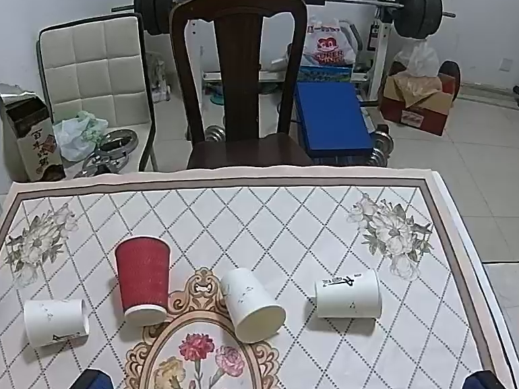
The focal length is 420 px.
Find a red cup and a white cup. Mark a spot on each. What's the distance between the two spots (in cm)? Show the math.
Red cup: at (142, 260), depth: about 57.8 cm
White cup: at (255, 312), depth: about 54.0 cm
Offset across the image: about 18.0 cm
Depth offset = 57.8 - 54.0 = 3.8 cm
Total distance = sqrt(offset across the image^2 + depth offset^2) = sqrt(18.0^2 + 3.8^2) = 18.4 cm
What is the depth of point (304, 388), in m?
0.55
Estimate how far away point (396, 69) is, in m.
2.18
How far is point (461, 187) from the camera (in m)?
1.97
